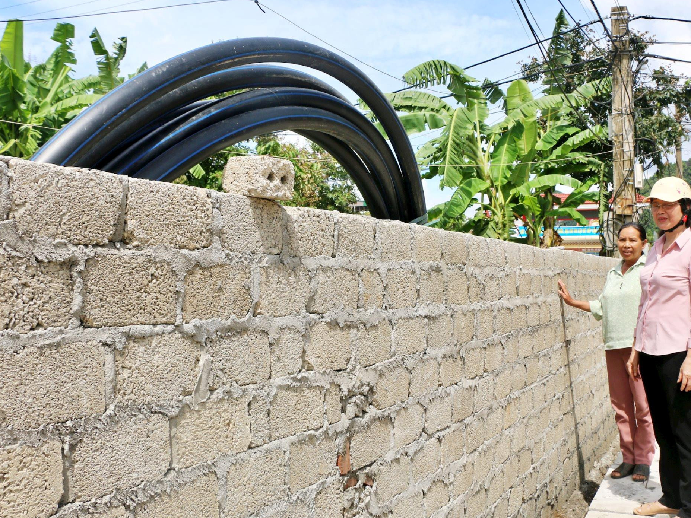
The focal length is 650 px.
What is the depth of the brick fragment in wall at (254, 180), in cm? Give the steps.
Edges: (223, 171), (294, 180)
Actual size: about 23.0 cm
Size in the image = sqrt((294 - 223)^2 + (180 - 171)^2) = 72 px
Distance from the camera = focal length * actual size / size in the image = 650 * 23.0 / 72 = 207.6 cm
